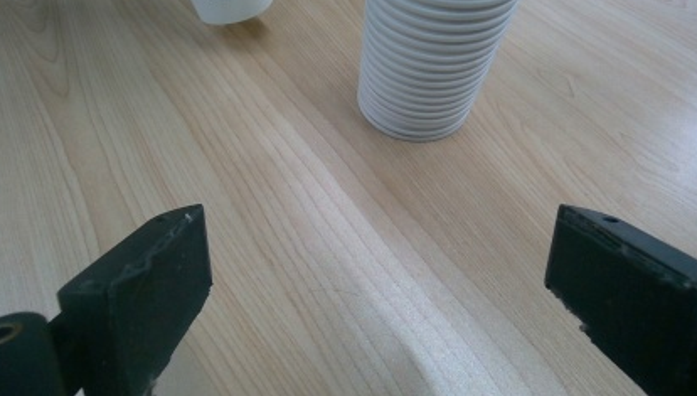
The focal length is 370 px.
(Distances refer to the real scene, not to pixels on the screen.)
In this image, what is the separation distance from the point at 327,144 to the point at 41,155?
166mm

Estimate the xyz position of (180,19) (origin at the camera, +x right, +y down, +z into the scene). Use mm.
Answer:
(-129, -137, 277)

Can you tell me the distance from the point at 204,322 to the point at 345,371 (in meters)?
0.067

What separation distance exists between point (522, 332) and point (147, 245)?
16.2 centimetres

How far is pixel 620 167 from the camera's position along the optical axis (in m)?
0.218

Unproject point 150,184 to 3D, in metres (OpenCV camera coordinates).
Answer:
(-0.109, -0.007, 0.200)

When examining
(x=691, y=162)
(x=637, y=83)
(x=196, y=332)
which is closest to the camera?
(x=196, y=332)

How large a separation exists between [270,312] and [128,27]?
24.4 centimetres

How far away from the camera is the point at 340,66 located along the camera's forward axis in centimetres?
25.5

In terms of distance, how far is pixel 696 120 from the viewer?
0.240m

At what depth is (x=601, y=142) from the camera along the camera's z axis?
22.8 cm

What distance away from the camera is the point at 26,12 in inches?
10.89

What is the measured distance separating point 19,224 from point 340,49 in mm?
219

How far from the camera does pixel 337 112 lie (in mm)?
232

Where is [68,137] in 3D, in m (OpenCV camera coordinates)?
(-0.168, -0.036, 0.215)

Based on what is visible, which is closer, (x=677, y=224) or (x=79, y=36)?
(x=677, y=224)

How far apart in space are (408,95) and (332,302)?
0.368 feet

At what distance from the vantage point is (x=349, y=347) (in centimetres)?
16.1

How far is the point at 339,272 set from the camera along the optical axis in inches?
7.03

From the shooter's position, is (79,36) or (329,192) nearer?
(329,192)

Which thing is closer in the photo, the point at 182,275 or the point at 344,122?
the point at 182,275

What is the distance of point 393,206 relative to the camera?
0.652ft

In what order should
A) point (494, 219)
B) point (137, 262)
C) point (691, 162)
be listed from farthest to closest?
point (691, 162) → point (494, 219) → point (137, 262)
